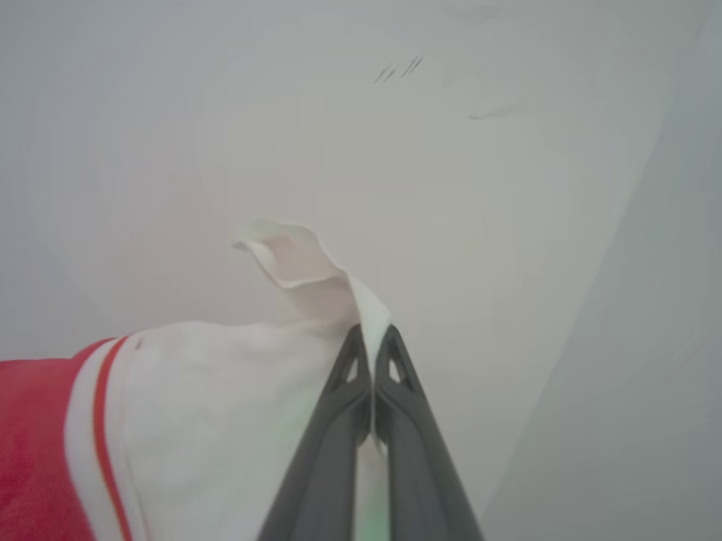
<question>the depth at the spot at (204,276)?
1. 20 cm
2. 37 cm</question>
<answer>2</answer>
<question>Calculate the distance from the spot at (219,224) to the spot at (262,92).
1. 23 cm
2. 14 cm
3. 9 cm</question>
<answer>2</answer>
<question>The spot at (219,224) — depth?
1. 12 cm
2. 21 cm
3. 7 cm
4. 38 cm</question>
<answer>4</answer>
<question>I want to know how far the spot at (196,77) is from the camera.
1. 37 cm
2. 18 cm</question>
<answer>1</answer>
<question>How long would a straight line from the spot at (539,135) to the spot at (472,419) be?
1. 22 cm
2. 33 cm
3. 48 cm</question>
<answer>2</answer>
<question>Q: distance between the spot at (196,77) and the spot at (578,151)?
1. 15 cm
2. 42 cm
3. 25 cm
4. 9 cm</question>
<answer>2</answer>
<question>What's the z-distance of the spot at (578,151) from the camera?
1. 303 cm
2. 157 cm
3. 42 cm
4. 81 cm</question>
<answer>3</answer>
